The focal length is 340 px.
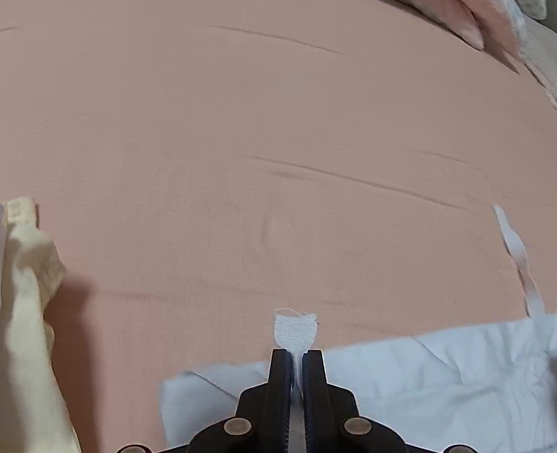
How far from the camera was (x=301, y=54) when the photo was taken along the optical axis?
0.304 meters

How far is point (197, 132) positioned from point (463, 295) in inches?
8.65

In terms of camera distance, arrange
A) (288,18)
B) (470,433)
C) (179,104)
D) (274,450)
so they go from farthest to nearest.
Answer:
(288,18) → (179,104) → (470,433) → (274,450)

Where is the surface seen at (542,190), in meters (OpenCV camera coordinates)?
(0.310, -0.055, 0.309)

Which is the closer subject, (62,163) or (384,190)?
(62,163)

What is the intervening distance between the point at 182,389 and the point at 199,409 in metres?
0.013

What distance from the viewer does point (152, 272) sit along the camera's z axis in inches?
6.83

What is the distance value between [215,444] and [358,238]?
166mm

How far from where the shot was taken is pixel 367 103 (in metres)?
0.286

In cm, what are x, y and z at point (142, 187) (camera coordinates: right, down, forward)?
(-8.4, -2.6, 19.7)

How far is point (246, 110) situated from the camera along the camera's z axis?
247 millimetres

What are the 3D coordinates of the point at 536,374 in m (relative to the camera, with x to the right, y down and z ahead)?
(0.197, 0.105, 0.182)

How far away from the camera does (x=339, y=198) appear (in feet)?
0.736

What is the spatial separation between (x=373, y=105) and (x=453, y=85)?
166 mm

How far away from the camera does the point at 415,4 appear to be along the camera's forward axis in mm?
510

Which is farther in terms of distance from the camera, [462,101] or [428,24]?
[428,24]

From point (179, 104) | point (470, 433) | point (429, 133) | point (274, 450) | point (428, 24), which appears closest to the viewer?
point (274, 450)

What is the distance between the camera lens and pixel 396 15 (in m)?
0.436

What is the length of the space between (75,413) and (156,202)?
0.128 m

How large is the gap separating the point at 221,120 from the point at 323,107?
0.086 m

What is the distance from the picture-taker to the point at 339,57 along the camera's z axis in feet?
1.041

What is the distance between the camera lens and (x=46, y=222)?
0.172 m
